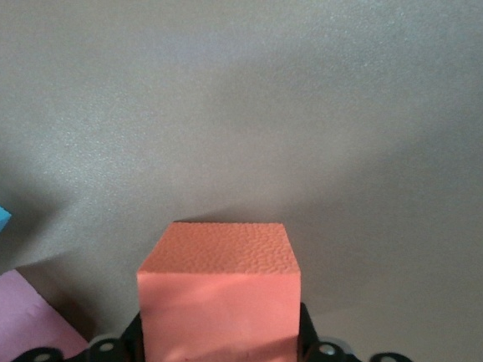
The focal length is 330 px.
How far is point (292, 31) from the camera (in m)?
0.148
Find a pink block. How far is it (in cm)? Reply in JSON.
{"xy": [17, 322], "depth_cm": 16.3}
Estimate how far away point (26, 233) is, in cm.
17.4
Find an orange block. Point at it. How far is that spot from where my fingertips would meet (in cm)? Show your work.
Where the fingertips would meet: pixel (225, 326), depth ≈ 16.4 cm
Orange block: pixel (220, 283), depth ≈ 11.5 cm
Ahead = object depth − fingertip depth = 11.5 − 16.4 = -4.9 cm
Right of the fingertips ≈ 0.1 cm
Down from the fingertips ≈ -3.4 cm
Total distance = √(ahead² + right² + down²) = √((-4.9)² + 0.1² + (-3.4)²) = 6.0 cm
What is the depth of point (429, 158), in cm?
16.3
